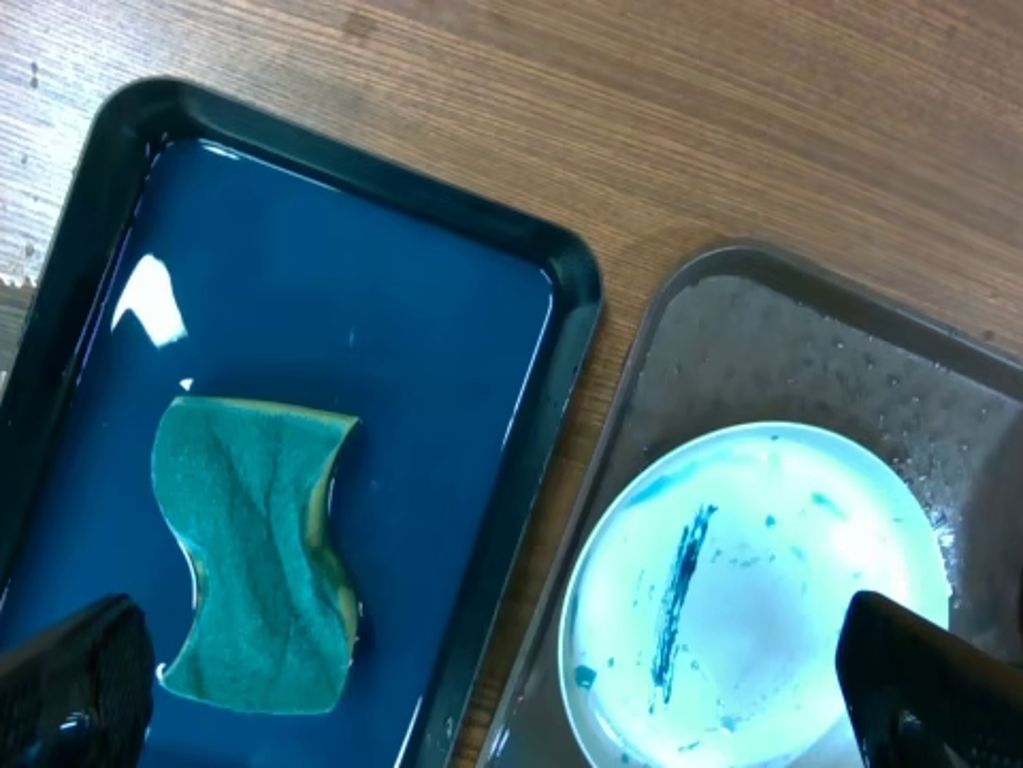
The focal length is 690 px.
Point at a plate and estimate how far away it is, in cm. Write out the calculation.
Pixel: (766, 523)
Edges: (567, 594), (947, 594)
Size in pixels = 947 − 567 = 380 px
Physical size ≈ 17.9 cm
Depth = focal length × physical size / size in pixels = 690 × 17.9 / 380 = 32.5 cm
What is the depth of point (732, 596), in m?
0.316
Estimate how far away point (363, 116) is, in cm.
28.6
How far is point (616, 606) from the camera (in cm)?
30.7
